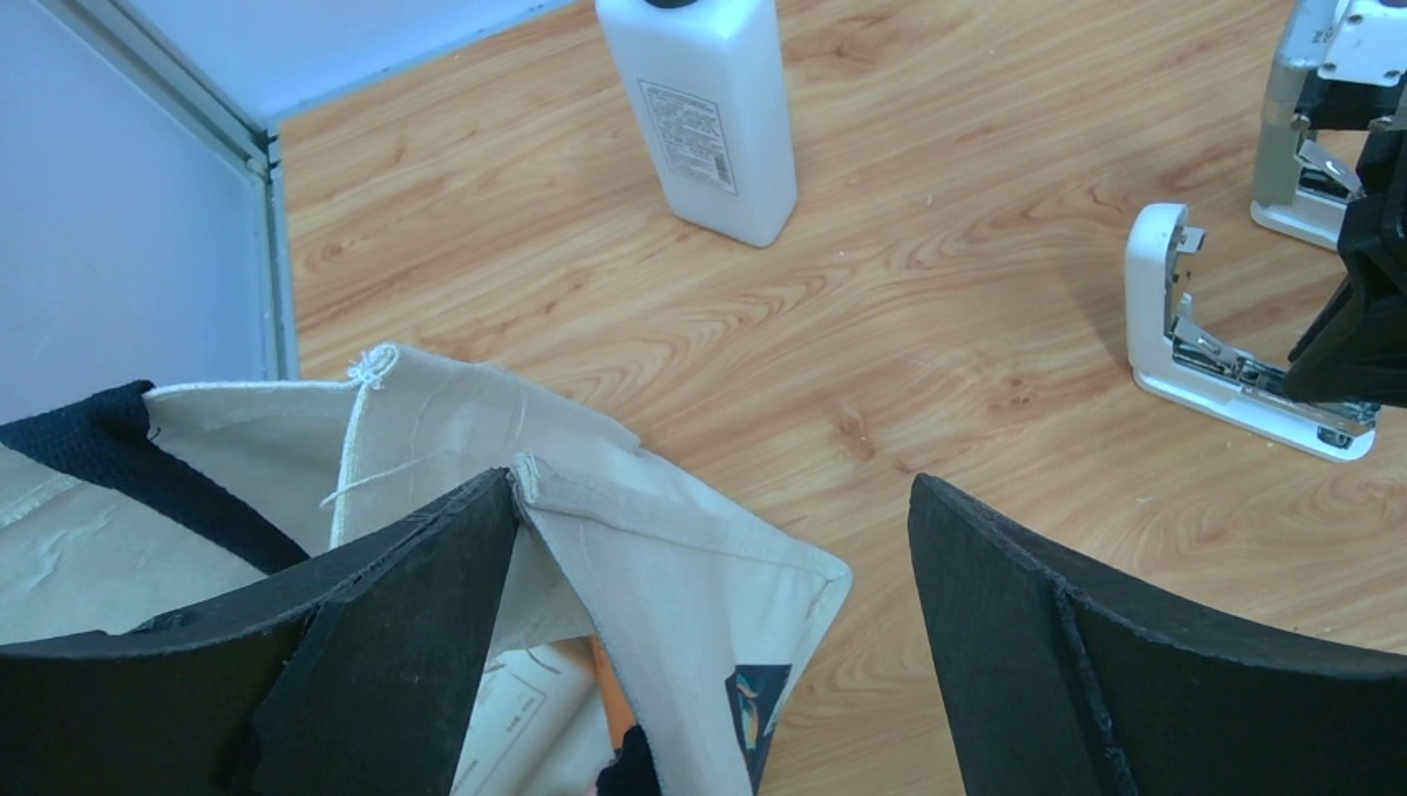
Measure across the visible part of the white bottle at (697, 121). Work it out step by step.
Real span ≈ 7.7 cm
Endpoints: (642, 128), (787, 110)
Apparent span = √((787 − 642)² + (128 − 110)²) = 146 px
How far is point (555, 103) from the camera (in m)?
0.529
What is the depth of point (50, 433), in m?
0.151
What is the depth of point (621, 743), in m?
0.321
